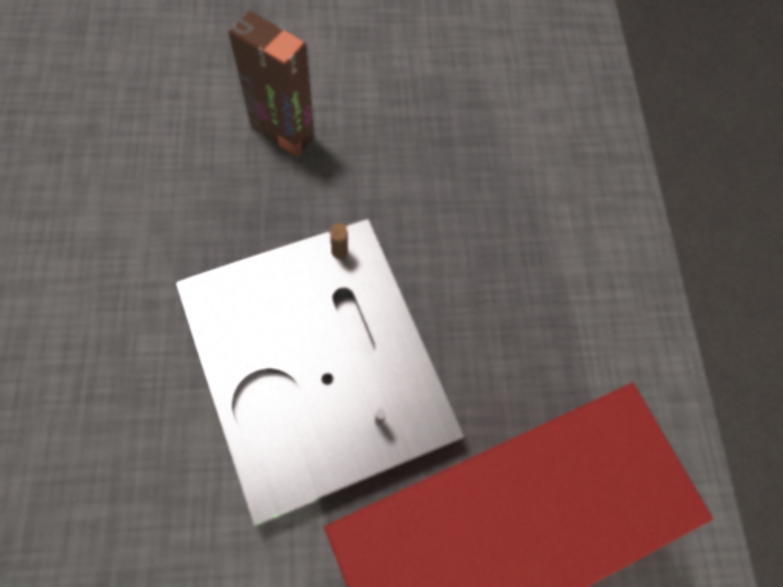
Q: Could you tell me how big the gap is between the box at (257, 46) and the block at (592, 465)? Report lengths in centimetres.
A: 18.4 centimeters
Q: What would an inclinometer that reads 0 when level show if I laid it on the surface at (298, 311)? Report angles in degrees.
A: 0 degrees
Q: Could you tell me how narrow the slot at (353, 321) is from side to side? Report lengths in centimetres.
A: 1.2 centimeters
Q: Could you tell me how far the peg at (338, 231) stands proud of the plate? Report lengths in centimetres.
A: 2.1 centimeters
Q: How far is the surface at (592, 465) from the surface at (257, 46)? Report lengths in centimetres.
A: 22.1 centimeters
